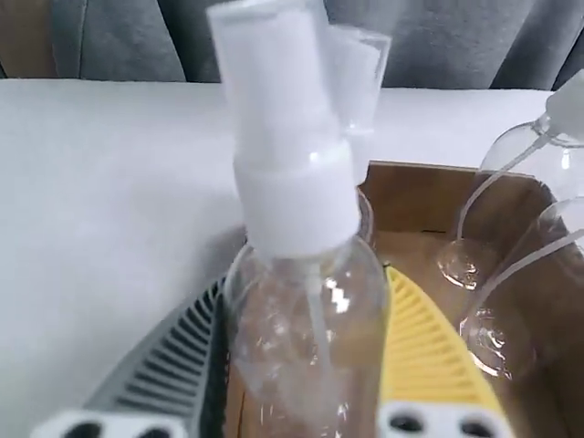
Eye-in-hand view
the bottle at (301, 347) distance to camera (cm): 9.9
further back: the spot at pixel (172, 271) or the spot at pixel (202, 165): spot at pixel (202, 165)
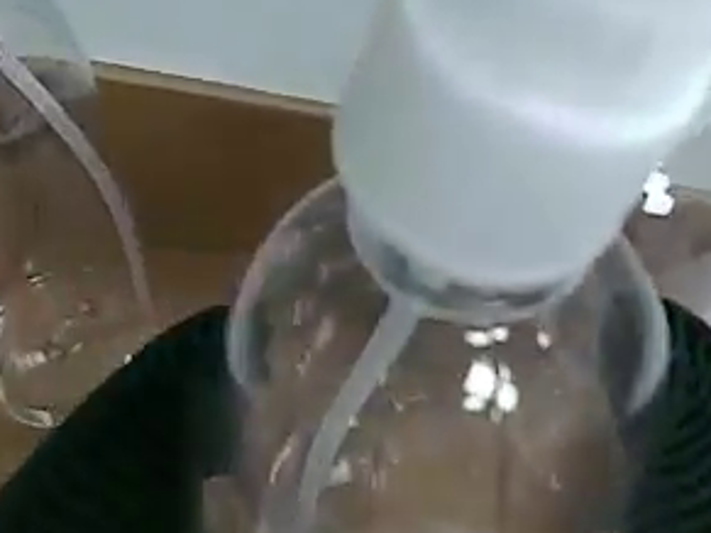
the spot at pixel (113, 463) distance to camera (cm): 10.5
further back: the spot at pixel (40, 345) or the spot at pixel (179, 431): spot at pixel (40, 345)
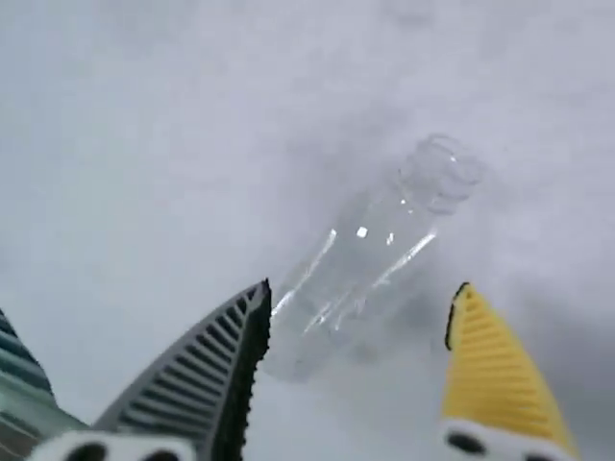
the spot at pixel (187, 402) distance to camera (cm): 8.5
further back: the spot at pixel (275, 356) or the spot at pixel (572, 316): spot at pixel (275, 356)
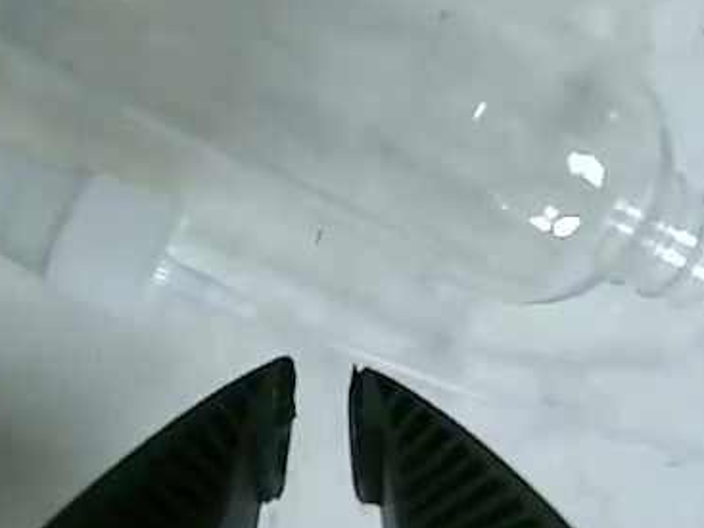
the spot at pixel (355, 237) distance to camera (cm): 17.0
